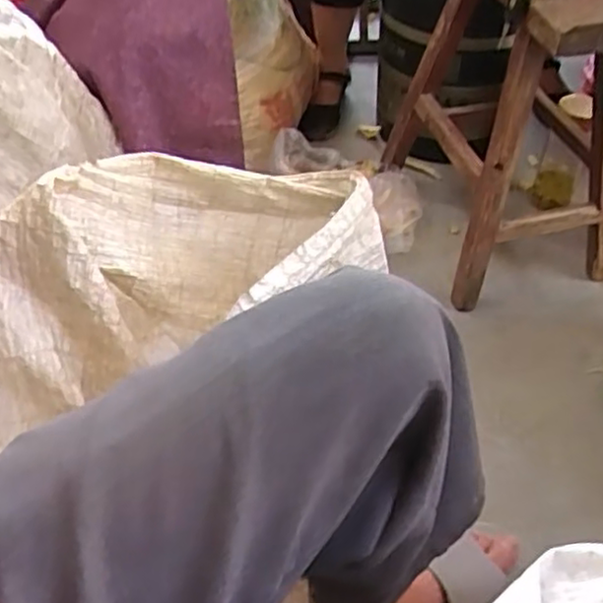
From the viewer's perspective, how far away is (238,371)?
0.362m

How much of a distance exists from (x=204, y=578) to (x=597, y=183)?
0.894 m

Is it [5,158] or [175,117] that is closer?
[5,158]

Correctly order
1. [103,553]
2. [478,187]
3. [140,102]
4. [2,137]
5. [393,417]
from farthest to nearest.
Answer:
[140,102] > [478,187] > [2,137] > [393,417] > [103,553]

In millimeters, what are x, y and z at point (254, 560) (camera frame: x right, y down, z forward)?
(-24, 129, 350)

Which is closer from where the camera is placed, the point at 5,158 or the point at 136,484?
the point at 136,484

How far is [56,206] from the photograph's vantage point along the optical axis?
539 millimetres

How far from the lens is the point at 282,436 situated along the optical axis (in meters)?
0.354

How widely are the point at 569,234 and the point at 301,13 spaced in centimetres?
67.3

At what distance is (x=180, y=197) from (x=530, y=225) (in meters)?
0.596

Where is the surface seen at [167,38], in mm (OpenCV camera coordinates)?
(-204, -400, 1081)

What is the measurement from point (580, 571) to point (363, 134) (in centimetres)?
118.8

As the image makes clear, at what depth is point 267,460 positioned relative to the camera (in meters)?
0.351

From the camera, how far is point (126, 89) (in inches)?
44.77

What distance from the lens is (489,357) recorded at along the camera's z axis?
103.3 cm

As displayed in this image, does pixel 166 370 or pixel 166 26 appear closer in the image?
pixel 166 370

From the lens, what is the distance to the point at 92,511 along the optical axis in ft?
1.070

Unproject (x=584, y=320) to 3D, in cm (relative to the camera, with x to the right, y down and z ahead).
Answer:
(43.0, 3.0, 108.1)

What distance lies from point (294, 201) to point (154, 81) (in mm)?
591

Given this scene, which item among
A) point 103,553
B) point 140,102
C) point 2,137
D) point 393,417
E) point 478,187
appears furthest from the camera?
point 140,102

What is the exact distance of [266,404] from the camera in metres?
0.355

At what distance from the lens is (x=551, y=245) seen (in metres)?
1.147

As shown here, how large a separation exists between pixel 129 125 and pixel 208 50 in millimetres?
190
